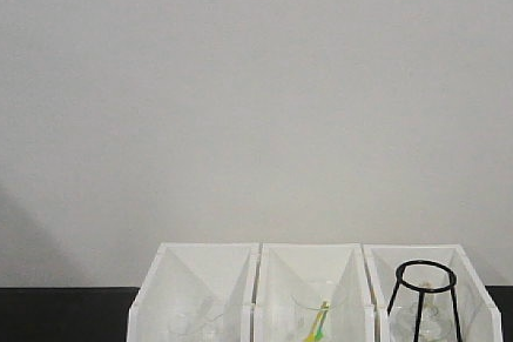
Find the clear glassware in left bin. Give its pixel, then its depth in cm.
(190, 333), 85.8 cm
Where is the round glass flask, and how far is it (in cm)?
(431, 341), 83.9 cm
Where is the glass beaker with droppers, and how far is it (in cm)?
(314, 307), 92.1 cm
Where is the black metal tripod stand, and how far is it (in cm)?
(399, 274), 90.0 cm
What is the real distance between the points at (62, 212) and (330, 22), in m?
0.53
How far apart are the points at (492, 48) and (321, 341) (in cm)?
49.8
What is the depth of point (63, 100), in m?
0.88
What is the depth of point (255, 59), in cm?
84.7
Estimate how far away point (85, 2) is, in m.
0.82
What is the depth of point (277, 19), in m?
0.82
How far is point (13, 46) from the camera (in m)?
0.84
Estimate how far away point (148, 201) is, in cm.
93.5
